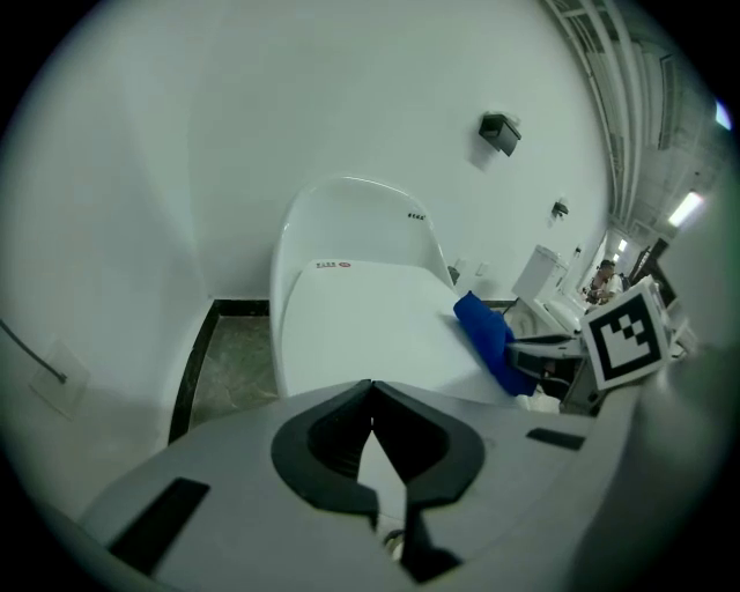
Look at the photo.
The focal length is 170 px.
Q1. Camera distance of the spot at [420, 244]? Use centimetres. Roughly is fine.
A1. The camera is 44 cm from the spot at [420, 244].

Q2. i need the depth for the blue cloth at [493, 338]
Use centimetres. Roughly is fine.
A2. Depth: 20 cm.

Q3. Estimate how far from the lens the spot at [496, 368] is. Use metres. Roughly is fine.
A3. Estimated at 0.20 m.

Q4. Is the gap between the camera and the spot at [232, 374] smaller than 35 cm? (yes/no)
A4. No

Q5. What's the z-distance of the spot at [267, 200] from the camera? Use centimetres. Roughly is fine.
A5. 50 cm.

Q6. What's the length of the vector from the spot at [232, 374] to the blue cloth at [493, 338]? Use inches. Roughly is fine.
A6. Around 29 in.

